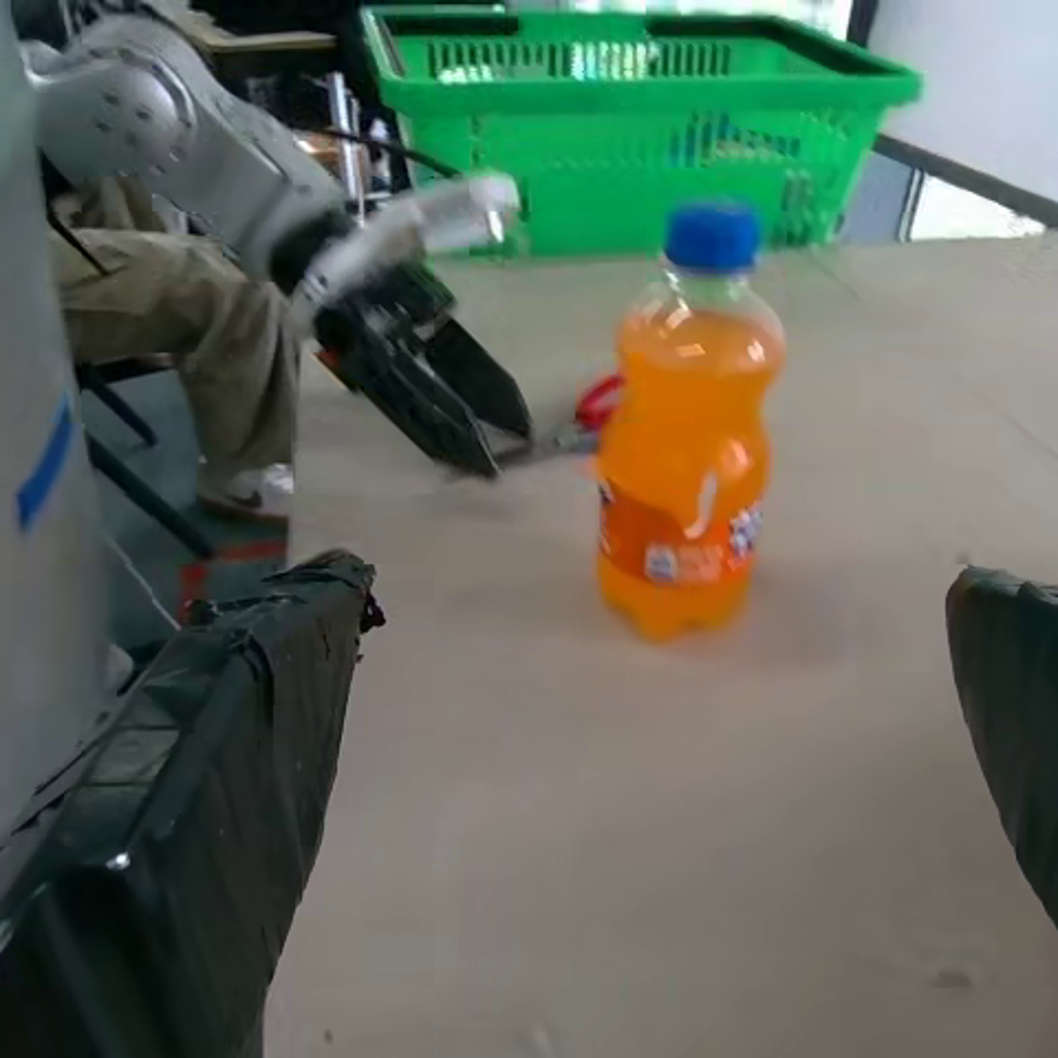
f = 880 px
In the real world, how wide is the bottle? [mm]
=> 52
how long the bottle is? [mm]
=> 154
